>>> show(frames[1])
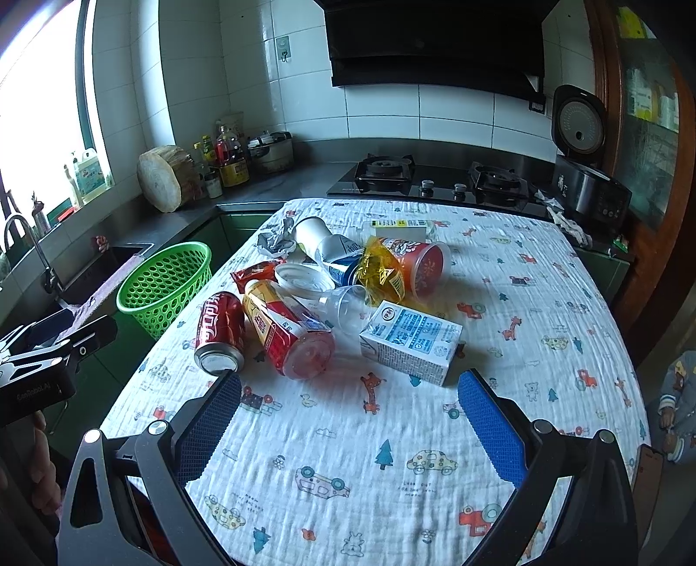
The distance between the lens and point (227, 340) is 29.0 cm.
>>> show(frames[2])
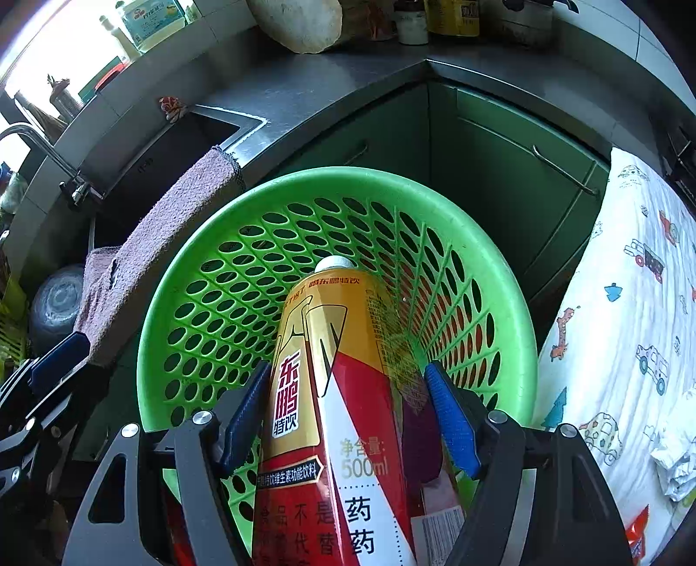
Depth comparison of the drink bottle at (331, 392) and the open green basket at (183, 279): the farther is the open green basket.
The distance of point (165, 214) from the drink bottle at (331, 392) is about 31.7 cm.
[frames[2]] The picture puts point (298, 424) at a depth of 7.7 cm.
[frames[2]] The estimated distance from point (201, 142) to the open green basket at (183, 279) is 52.6 cm.
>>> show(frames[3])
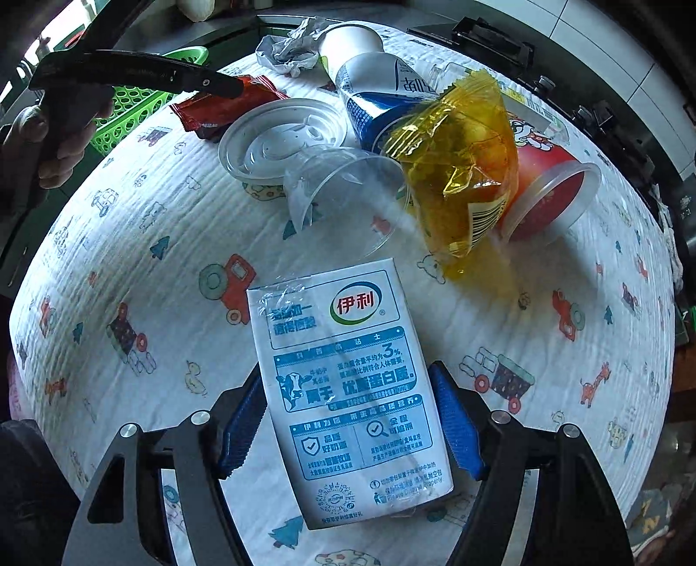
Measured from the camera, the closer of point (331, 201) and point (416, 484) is point (416, 484).
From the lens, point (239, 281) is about 14.9 cm away.
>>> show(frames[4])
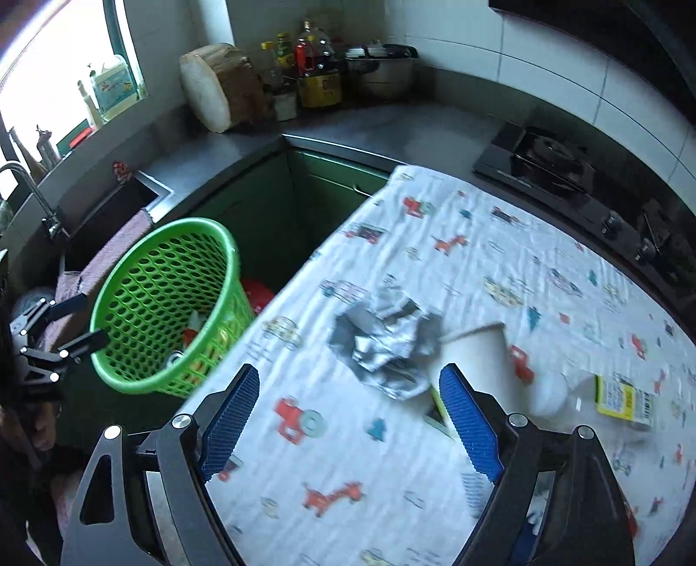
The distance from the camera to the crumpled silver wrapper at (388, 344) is 18.2 cm.
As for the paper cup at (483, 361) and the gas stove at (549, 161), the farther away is the gas stove.
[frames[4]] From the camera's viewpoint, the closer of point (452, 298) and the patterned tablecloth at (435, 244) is point (452, 298).
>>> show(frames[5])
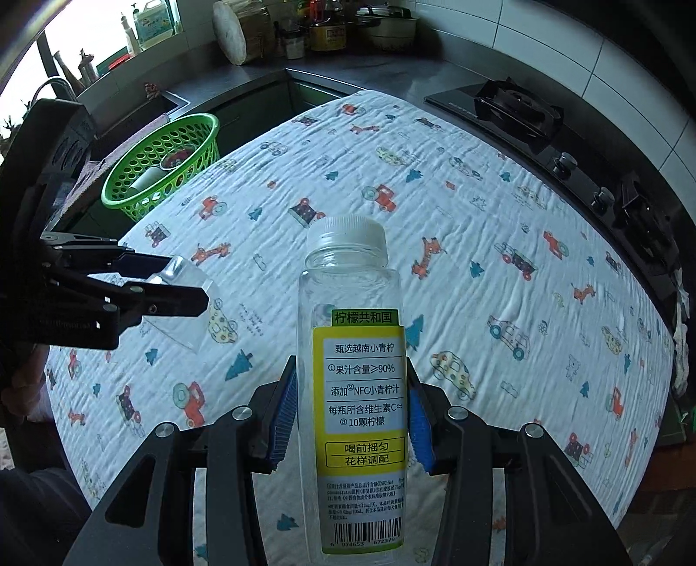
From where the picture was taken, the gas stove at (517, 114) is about 42.2 cm away.
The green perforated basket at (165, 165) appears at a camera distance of 43.9 cm.
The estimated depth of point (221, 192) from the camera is 29.8 cm.
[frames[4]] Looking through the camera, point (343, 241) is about 30.9 cm away.
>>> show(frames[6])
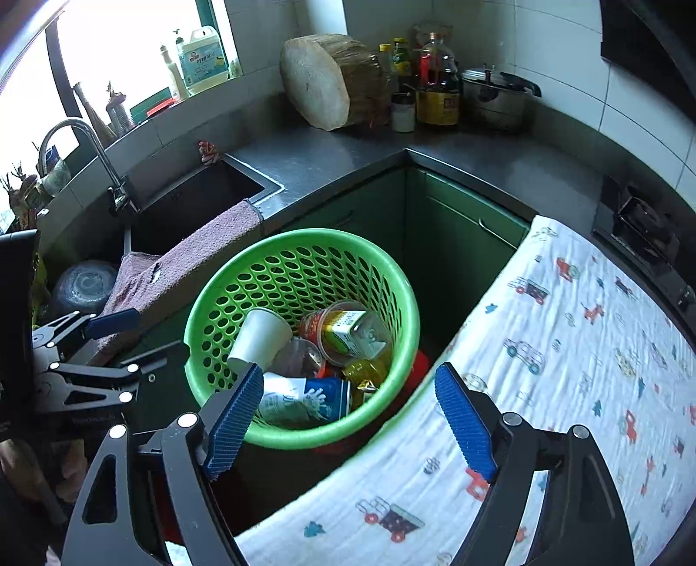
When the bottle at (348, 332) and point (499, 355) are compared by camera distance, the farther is the bottle at (348, 332).
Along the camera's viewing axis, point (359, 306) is 36.1 cm out.
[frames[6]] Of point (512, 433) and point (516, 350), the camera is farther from point (516, 350).
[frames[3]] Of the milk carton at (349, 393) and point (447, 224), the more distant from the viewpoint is point (447, 224).
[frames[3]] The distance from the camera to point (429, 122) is 8.5 cm.
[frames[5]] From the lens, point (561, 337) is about 21.0 cm away.
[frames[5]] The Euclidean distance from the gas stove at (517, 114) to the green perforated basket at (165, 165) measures 81.2 cm.
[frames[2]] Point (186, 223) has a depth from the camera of 25.0 cm.
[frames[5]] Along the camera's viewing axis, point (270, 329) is 22.3 cm out.
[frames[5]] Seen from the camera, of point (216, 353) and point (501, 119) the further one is point (501, 119).
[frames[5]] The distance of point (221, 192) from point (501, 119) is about 57.9 cm.
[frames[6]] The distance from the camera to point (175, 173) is 64.4 cm.
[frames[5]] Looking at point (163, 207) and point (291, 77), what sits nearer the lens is point (163, 207).
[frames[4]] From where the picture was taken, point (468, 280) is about 26.5 cm away.
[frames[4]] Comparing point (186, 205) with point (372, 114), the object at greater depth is point (372, 114).
